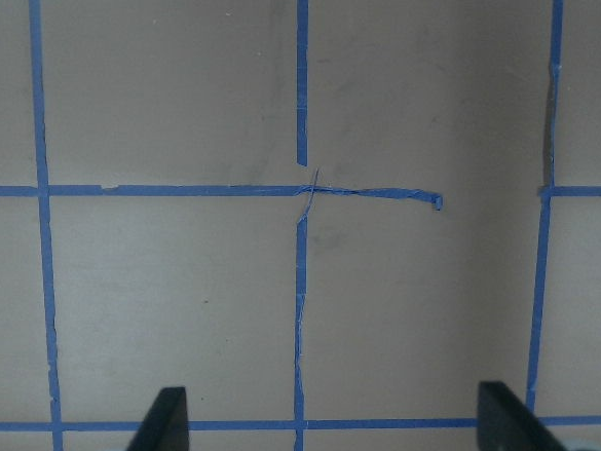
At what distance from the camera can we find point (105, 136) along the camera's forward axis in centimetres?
44.0

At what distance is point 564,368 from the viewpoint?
1.603 ft

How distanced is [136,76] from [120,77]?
0.01 metres

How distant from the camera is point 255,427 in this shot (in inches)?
19.04

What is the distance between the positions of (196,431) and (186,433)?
37.5 centimetres

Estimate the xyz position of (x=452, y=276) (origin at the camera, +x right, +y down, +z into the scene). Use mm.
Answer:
(149, 50, 471)

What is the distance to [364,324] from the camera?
47.4 centimetres

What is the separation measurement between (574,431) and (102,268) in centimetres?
50.8

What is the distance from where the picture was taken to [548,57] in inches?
17.60

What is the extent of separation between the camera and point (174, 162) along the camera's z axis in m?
0.45

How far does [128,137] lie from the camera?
44.1 centimetres

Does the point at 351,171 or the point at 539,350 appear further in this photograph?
the point at 539,350

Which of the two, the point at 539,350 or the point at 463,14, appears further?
the point at 539,350

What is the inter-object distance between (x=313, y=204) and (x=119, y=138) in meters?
0.19

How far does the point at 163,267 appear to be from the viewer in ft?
1.50

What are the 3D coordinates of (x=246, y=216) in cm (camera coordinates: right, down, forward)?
(-5.2, -0.9, 45.5)

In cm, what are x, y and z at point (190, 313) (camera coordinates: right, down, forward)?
(-10.8, 8.6, 46.6)

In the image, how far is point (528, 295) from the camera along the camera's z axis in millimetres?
477

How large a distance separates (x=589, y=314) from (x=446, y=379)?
15.7cm

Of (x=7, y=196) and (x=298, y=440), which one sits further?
(x=298, y=440)

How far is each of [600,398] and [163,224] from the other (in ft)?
1.56
